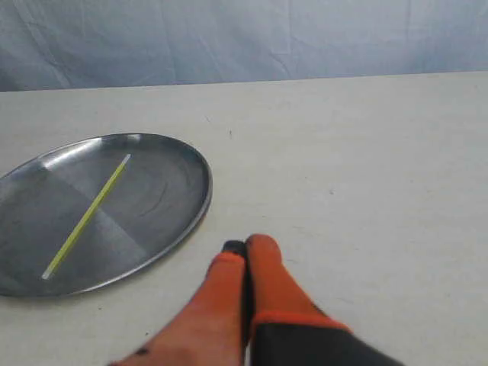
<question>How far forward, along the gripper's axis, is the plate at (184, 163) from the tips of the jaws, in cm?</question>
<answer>About 32.4 cm.</answer>
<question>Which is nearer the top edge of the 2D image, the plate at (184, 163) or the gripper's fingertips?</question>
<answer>The plate at (184, 163) is closer to the top edge than the gripper's fingertips.</answer>
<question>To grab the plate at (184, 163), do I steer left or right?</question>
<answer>Left for the plate at (184, 163).</answer>
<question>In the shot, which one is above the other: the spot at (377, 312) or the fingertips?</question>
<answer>The fingertips appear above the spot at (377, 312) in the shot.</answer>
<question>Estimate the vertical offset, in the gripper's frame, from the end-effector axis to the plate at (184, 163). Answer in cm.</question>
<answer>It's 8.0 cm down.</answer>
